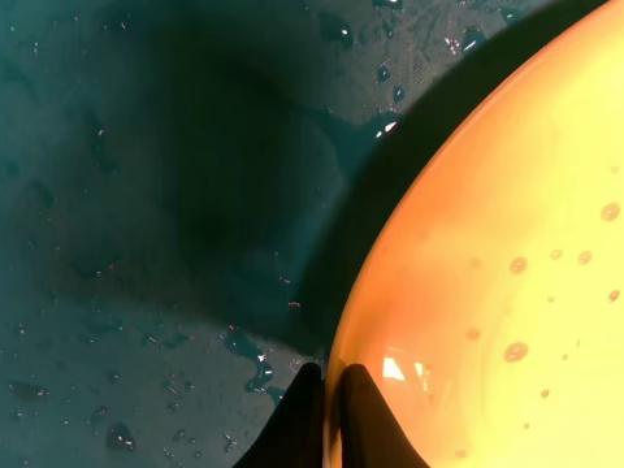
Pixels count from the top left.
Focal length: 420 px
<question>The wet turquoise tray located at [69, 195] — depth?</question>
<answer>9.2 centimetres</answer>
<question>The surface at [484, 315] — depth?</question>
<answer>9.7 centimetres</answer>
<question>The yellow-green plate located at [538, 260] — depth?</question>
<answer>9.4 centimetres</answer>
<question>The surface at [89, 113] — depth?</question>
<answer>8.7 centimetres</answer>
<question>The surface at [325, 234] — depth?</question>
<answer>9.6 centimetres</answer>
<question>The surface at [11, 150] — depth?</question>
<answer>8.9 centimetres</answer>
